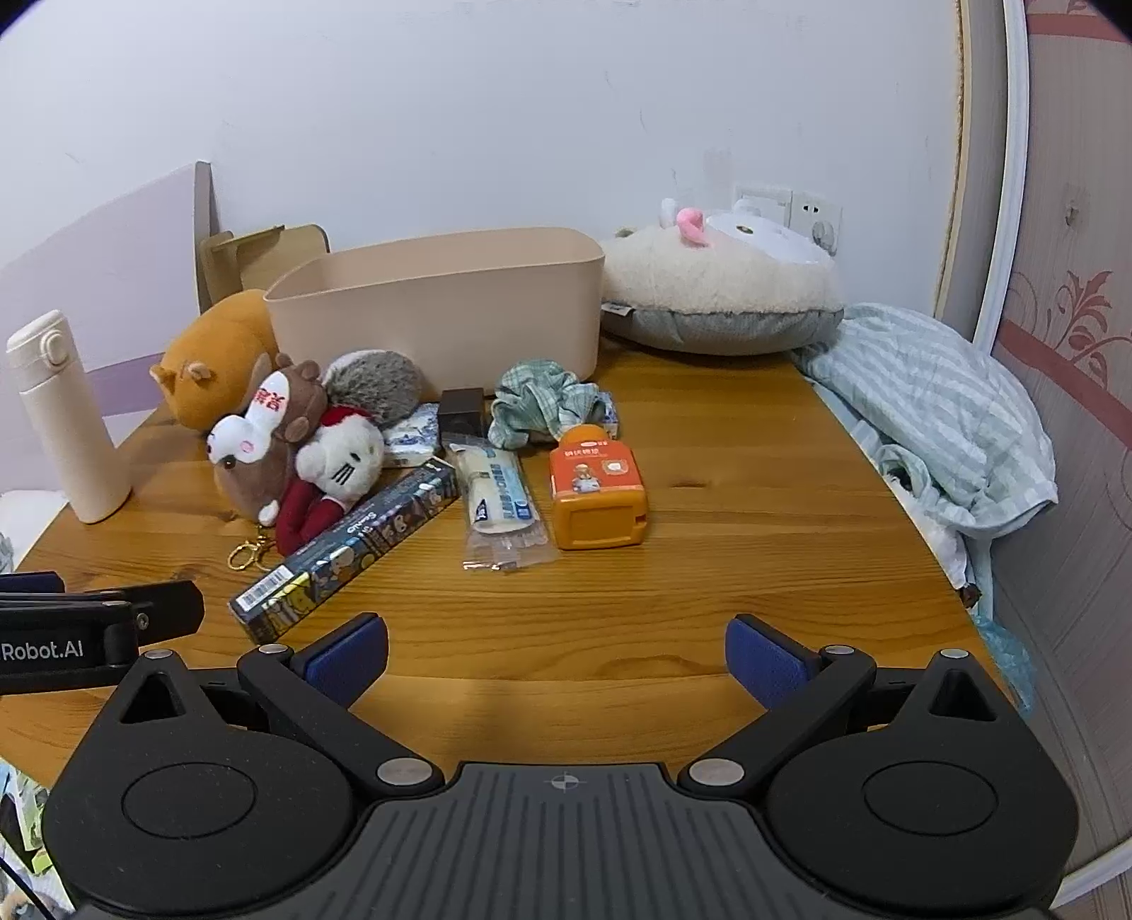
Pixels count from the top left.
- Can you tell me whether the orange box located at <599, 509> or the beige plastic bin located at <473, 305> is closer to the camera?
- the orange box
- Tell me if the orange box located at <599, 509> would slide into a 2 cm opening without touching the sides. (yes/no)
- no
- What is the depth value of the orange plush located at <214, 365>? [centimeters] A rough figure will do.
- 38 cm
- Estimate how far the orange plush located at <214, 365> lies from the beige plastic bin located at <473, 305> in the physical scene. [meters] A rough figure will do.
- 0.24 m
